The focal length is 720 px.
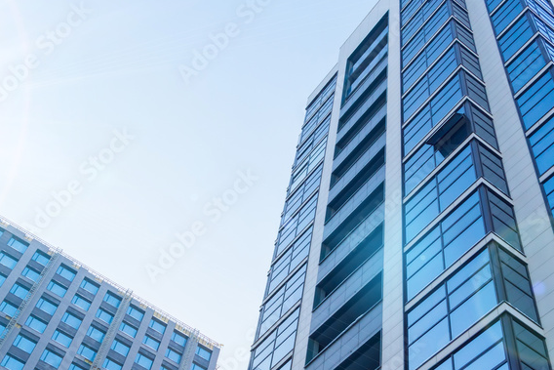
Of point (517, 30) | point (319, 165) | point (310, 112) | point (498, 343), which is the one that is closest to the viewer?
point (498, 343)

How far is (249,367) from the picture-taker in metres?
35.2

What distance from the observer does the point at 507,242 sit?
23.0 metres

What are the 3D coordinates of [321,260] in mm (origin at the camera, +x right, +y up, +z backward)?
(2179, -3681, -34847)

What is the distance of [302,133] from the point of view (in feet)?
187

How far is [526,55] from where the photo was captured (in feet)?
107

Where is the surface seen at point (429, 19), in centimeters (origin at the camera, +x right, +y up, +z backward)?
(938, 1015, -4433)

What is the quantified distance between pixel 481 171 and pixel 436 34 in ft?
54.9

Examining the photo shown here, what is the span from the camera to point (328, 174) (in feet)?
138

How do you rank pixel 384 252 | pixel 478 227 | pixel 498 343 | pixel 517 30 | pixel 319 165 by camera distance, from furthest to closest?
1. pixel 319 165
2. pixel 517 30
3. pixel 384 252
4. pixel 478 227
5. pixel 498 343

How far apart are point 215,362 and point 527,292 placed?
61.5m

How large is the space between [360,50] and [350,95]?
6.56 meters

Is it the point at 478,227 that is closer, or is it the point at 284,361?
the point at 478,227

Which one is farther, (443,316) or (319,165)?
(319,165)

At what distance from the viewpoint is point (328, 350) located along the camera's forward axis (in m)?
28.3

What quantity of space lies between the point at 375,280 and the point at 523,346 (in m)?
9.81

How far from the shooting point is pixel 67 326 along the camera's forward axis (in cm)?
7042

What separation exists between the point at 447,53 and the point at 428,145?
25.0 ft

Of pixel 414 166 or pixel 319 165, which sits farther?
pixel 319 165

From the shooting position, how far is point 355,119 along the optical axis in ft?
146

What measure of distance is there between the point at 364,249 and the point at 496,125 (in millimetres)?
7764

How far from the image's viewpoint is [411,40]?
147 ft

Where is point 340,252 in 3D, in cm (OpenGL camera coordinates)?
(297, -313, -3308)
